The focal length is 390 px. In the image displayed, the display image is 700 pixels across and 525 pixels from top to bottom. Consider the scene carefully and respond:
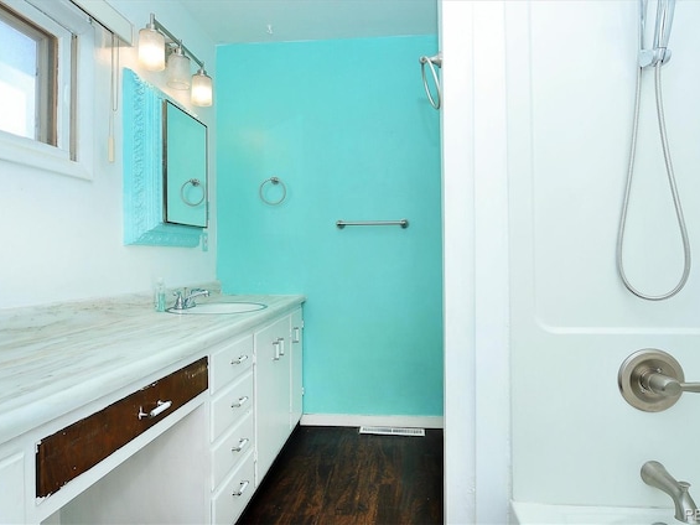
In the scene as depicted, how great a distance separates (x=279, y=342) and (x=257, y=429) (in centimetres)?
42

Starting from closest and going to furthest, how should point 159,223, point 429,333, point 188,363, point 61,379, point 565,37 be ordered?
point 61,379 < point 565,37 < point 188,363 < point 159,223 < point 429,333

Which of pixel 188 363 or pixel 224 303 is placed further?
pixel 224 303

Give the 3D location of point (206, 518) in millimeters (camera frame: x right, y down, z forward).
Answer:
(-438, 783, 1207)

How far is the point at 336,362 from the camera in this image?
7.83ft

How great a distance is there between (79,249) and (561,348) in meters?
1.59

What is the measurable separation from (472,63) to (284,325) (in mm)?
1508

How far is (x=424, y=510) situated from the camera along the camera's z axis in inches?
62.6

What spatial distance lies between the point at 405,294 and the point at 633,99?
1578 mm

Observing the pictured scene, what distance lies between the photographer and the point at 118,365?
858 millimetres

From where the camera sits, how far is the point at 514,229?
35.8 inches

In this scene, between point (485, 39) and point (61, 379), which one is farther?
point (485, 39)

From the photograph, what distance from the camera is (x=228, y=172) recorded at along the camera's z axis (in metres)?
2.45

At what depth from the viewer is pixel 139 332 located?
1235 mm

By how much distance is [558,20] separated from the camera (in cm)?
90

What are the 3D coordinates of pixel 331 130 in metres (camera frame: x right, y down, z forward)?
(-0.11, -0.81, 2.38)

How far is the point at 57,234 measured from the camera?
4.42 feet

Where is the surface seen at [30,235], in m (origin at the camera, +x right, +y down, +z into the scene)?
(-0.99, -0.08, 1.25)

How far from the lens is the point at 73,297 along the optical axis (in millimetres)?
1394

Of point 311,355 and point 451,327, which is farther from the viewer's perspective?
point 311,355

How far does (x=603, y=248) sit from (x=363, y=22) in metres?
1.93

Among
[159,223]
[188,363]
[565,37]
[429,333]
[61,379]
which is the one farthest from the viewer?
[429,333]

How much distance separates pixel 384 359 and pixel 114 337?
1.53m
